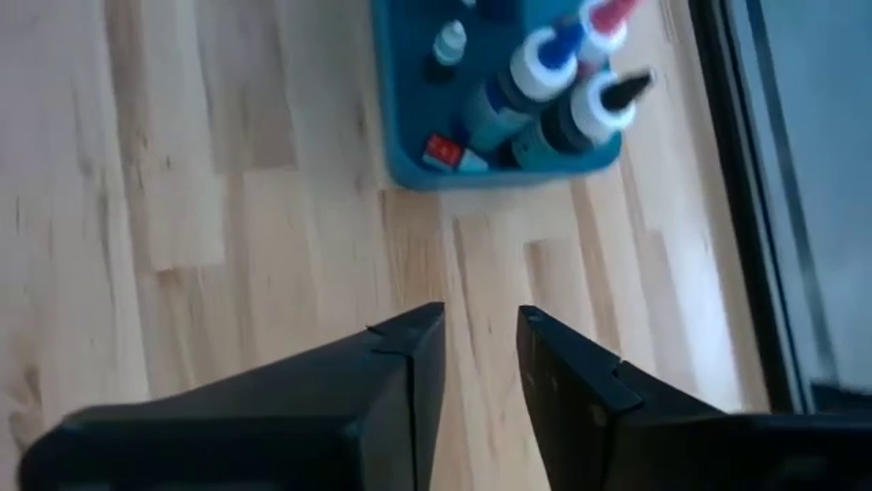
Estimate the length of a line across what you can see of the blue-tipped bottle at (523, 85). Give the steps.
True span ~ 2.5 cm
Endpoints: (506, 68), (544, 106)
Span in the image = sqrt((544 - 506)**2 + (106 - 68)**2) = 54 px
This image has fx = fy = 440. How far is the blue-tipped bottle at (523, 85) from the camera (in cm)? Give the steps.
Distance from the camera = focal length * true span / span in the image = 440 * 2.5 / 54 = 20.4 cm
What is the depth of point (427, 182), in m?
0.246
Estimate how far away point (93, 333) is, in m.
0.219
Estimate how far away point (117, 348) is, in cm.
22.1
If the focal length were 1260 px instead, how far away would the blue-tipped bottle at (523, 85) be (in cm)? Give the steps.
Distance from the camera = focal length * true span / span in the image = 1260 * 2.5 / 54 = 58.3 cm
